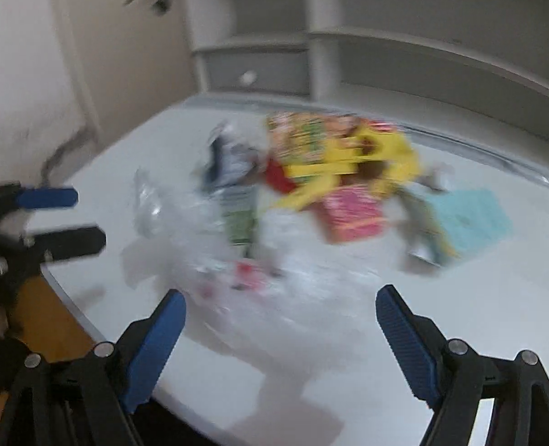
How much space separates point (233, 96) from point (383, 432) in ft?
1.774

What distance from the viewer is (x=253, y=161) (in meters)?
0.279

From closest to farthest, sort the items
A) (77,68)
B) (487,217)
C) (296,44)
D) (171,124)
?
(487,217)
(296,44)
(171,124)
(77,68)

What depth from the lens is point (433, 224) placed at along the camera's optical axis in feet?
0.646

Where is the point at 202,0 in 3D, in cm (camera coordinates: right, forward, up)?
(-15.2, 42.3, 45.4)

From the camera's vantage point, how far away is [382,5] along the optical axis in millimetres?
365

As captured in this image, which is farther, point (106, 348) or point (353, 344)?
point (353, 344)

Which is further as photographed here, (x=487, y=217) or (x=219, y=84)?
(x=219, y=84)

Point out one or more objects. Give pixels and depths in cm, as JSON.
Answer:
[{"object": "light blue sheet", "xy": [469, 213], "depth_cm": 20.3}]

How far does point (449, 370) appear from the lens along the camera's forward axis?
0.203ft

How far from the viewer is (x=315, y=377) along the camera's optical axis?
153 millimetres

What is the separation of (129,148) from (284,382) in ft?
1.347

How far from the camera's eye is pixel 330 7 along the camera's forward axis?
1.238ft

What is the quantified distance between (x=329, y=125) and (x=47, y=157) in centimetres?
154.1

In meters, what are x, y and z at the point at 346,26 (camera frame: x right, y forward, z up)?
(0.132, 0.415, 0.369)

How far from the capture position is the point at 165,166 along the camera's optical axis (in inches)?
13.57

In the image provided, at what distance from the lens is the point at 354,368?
0.154m

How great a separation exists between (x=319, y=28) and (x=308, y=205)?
313 millimetres
